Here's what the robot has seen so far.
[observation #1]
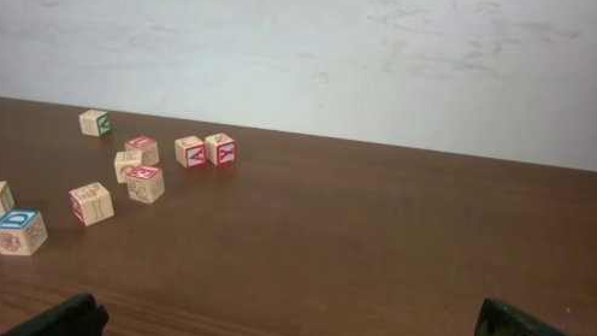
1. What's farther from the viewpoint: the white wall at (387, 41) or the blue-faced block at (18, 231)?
The white wall.
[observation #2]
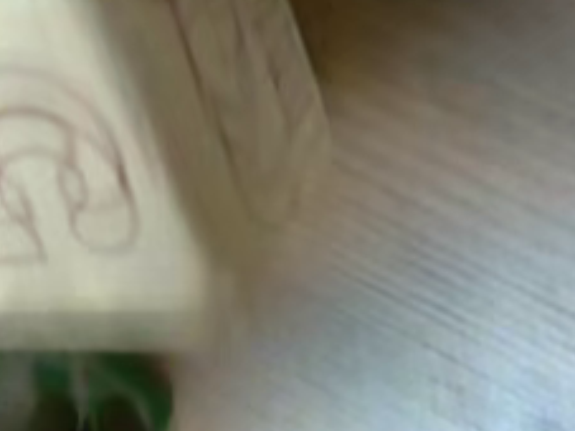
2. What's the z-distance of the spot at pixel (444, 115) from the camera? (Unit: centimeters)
About 8.1 cm.
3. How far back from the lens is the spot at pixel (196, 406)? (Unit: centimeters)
About 11.7 cm.
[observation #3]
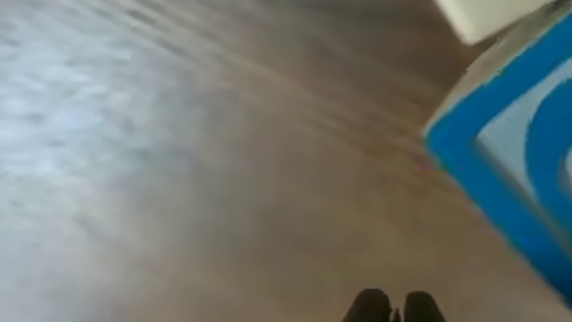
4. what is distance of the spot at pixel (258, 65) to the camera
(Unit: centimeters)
About 11.7 cm.
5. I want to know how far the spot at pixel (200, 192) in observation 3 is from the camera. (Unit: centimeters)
About 13.4 cm.
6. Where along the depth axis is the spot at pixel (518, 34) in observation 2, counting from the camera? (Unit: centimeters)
About 7.5 cm.
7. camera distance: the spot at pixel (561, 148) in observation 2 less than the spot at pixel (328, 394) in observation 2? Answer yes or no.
Yes.
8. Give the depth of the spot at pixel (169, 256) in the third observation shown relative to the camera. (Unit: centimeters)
About 14.4 cm.
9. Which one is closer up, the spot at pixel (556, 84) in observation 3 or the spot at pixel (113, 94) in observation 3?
The spot at pixel (556, 84) in observation 3.
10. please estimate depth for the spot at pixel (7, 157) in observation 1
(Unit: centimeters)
About 51.2 cm.
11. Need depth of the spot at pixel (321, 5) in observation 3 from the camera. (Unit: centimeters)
About 10.7 cm.
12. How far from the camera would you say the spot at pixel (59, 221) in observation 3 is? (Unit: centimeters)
About 15.4 cm.
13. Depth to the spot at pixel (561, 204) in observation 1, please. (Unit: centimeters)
About 49.1 cm.
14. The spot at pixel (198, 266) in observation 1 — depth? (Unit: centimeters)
About 35.3 cm.
